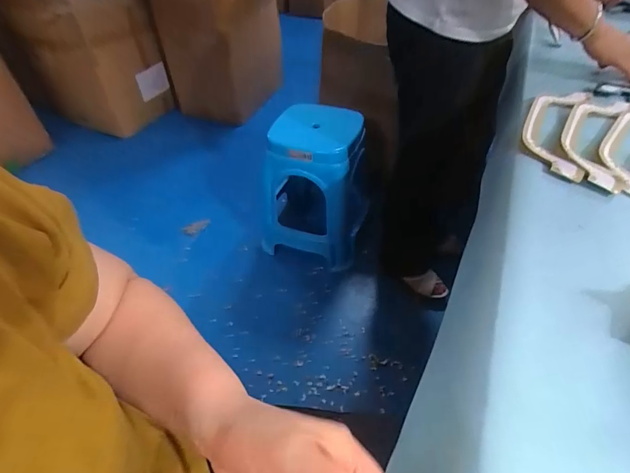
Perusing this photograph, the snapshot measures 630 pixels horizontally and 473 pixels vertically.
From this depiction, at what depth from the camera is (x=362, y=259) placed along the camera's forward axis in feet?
4.416

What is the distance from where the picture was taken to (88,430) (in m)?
0.217

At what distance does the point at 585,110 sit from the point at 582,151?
10.6 cm

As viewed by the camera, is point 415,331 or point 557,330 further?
point 415,331

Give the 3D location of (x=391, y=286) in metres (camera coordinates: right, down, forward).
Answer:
(0.257, 0.167, 1.232)

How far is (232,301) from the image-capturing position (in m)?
1.285

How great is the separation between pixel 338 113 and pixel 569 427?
98.9 cm

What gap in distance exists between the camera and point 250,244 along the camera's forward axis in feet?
4.614

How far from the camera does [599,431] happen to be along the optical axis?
27.7 centimetres

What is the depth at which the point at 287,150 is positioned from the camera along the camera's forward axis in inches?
42.59

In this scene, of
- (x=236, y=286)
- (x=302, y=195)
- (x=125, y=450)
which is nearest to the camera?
(x=125, y=450)

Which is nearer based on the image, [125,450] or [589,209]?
[125,450]

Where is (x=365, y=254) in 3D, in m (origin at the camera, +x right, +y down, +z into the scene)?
(0.184, 0.066, 1.348)

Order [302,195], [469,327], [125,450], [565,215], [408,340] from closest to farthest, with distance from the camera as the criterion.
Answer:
[125,450], [469,327], [565,215], [408,340], [302,195]

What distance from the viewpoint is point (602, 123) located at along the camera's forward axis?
57.8 cm

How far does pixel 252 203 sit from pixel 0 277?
1474 mm

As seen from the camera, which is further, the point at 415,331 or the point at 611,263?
the point at 415,331

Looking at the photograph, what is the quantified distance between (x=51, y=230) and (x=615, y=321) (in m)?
0.460

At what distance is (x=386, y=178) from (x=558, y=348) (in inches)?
39.62

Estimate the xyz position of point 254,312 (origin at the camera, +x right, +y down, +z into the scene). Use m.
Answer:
(-0.200, 0.252, 1.218)

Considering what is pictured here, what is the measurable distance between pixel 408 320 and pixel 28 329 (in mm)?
1048

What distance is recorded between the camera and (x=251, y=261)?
1355 millimetres

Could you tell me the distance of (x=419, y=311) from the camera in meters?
1.139
